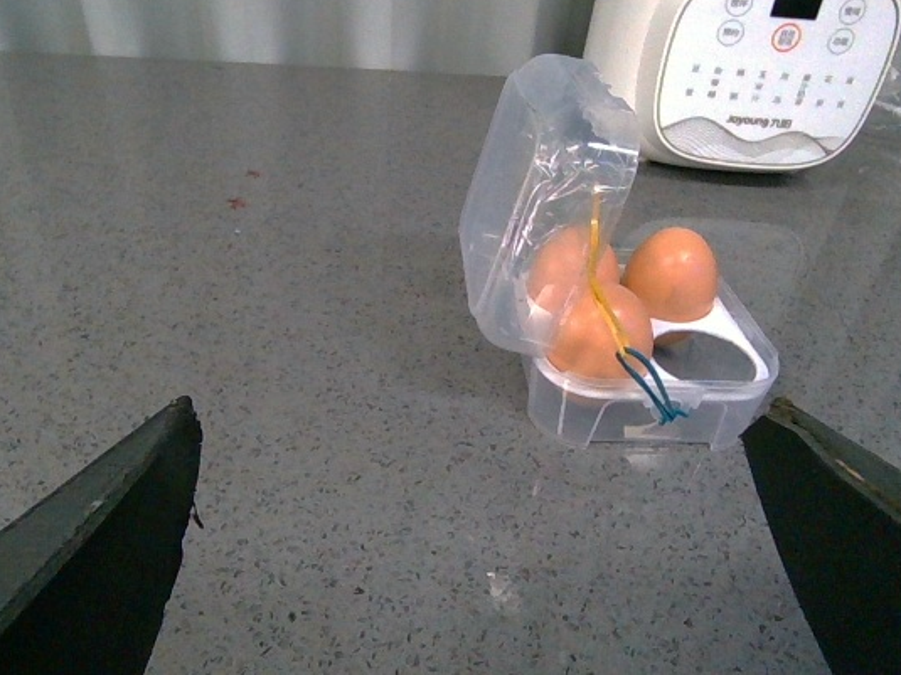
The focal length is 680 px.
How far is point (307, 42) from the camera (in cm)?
71.4
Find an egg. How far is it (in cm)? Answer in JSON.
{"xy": [671, 271], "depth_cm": 29.1}
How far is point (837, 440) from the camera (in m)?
0.09
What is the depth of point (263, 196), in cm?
45.3
